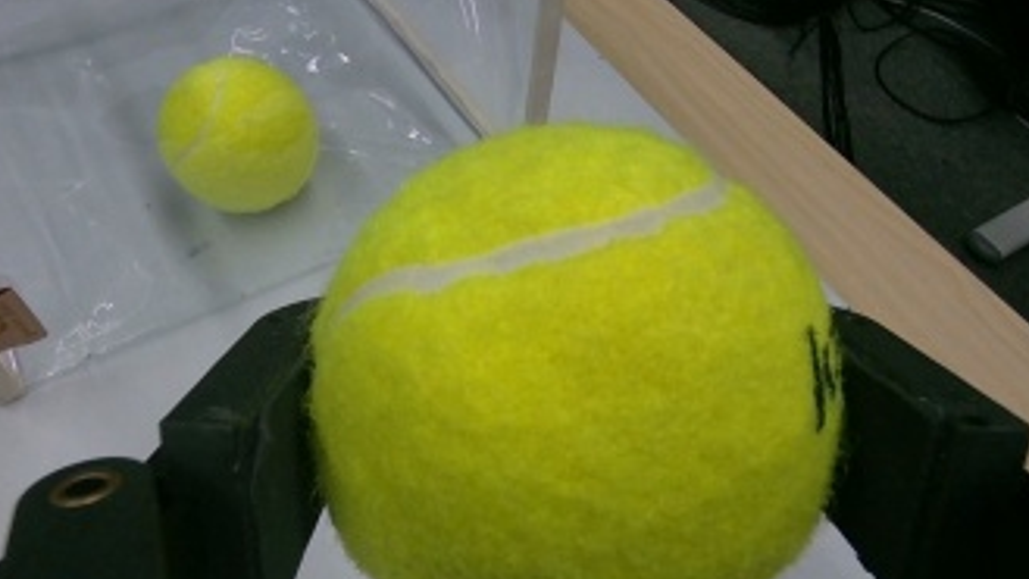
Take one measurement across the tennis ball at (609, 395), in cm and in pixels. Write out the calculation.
Physical size ≈ 5.9 cm
Opposite edges: (311, 395), (839, 395)
Size in pixels = 839 - 311 = 528 px
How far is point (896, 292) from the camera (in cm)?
35.1
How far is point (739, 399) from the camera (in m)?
0.067
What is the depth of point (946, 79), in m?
1.432
